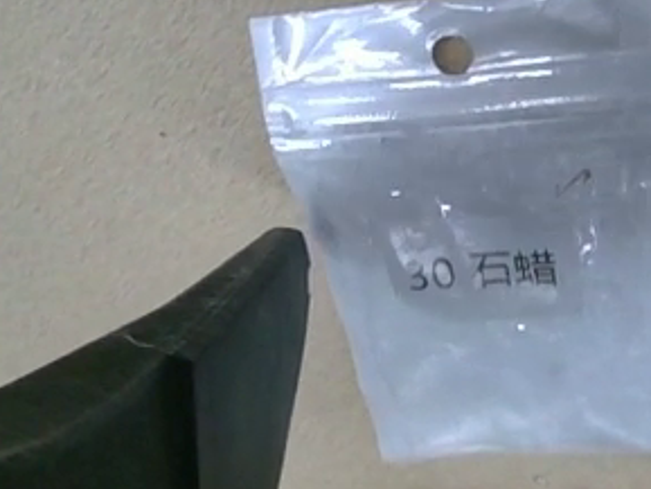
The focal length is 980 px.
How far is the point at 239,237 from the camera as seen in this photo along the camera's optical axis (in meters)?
0.170

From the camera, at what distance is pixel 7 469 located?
6.6cm

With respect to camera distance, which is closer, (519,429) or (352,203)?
(352,203)

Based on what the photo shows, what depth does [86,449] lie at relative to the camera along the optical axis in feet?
0.251

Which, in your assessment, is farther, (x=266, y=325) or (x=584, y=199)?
(x=584, y=199)

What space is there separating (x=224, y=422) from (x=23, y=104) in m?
0.076

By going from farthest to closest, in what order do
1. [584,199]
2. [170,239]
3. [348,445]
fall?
1. [348,445]
2. [170,239]
3. [584,199]

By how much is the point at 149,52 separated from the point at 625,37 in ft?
0.231

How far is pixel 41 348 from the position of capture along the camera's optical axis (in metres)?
0.196

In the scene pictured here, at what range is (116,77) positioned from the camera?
0.155 m

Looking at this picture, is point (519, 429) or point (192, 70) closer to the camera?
point (192, 70)

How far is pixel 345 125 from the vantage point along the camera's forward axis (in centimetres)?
15.0

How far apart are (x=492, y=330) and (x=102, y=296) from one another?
0.069 m

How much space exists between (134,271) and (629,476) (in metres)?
0.101

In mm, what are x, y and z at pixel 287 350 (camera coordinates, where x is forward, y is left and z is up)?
(136, 4, -14)

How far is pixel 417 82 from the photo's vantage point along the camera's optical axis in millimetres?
143

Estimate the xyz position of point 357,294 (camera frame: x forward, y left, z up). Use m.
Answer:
(0.172, -0.006, -0.008)

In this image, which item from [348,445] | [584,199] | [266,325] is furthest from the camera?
[348,445]

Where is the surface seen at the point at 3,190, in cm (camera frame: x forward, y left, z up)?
(17.3, 5.2, 0.9)

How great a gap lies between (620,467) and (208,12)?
115mm

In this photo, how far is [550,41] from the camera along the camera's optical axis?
0.135 m

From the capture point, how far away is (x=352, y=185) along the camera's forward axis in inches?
6.19

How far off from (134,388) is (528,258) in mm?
85
